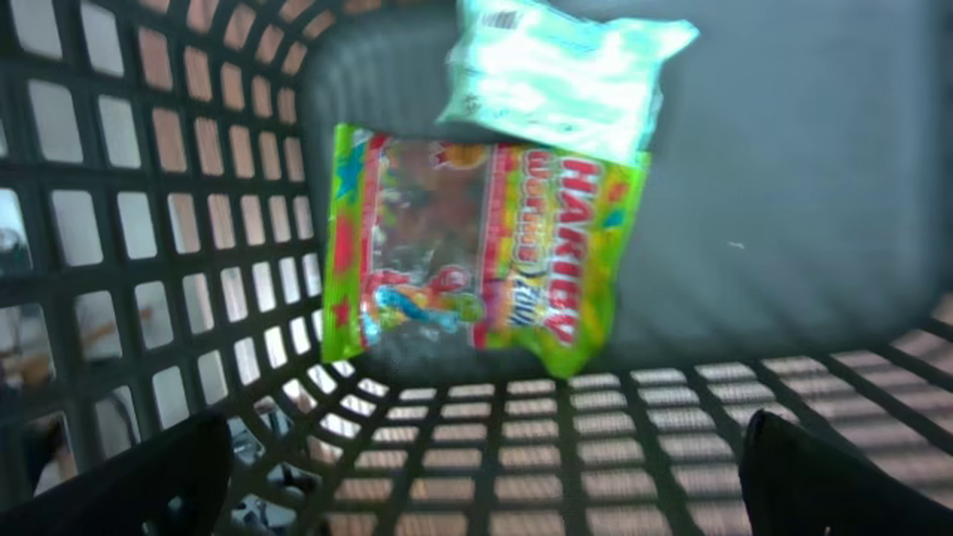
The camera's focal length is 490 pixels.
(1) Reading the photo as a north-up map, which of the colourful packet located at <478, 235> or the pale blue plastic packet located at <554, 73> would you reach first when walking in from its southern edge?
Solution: The colourful packet.
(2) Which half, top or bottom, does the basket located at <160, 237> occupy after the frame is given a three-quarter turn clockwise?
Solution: Bottom.
